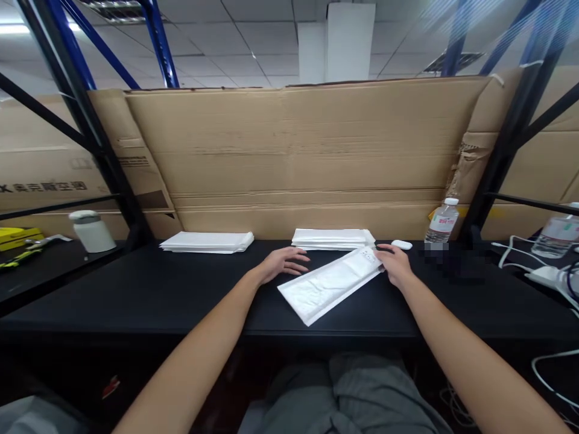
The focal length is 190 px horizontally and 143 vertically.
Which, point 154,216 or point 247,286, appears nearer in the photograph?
point 247,286

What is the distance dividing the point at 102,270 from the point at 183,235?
0.286m

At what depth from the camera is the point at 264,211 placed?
2.186ft

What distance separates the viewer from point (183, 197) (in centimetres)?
67.4

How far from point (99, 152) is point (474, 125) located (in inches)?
40.97

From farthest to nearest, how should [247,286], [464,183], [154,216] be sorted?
[154,216] → [464,183] → [247,286]

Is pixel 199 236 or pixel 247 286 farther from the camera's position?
pixel 199 236

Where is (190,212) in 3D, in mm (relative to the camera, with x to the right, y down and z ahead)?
(-345, -20, 703)

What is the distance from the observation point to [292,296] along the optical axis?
37.6 cm

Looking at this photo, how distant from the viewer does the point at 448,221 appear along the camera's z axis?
1.653ft

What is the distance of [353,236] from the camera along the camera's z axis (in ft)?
1.838

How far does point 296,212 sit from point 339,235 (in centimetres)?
18.2

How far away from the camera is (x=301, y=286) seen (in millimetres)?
395

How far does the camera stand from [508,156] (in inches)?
17.16

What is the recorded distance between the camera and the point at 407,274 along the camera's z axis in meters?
0.356

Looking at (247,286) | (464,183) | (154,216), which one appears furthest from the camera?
(154,216)

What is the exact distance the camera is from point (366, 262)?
43.6 cm

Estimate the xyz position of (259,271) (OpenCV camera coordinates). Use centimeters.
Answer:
(-6.2, 15.1, 41.0)

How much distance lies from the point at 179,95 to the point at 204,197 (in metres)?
0.365

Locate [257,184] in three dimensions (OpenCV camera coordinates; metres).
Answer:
(-0.102, -0.143, 0.625)

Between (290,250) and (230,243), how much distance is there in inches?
9.13

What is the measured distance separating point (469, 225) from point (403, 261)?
390 mm

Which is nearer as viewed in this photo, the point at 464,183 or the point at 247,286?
the point at 247,286
